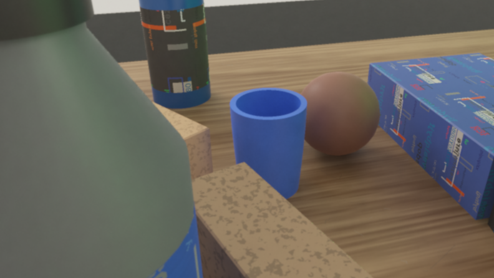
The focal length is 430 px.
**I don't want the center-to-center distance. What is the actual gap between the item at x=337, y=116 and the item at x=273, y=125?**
About 1.4 centimeters.

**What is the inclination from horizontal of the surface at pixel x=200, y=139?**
About 90°.

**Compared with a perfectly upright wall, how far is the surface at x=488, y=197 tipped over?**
About 0°.

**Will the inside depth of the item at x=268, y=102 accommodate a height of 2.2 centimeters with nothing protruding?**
Yes.

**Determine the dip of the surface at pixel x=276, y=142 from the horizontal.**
About 88°.

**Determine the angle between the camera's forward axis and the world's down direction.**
About 61°.

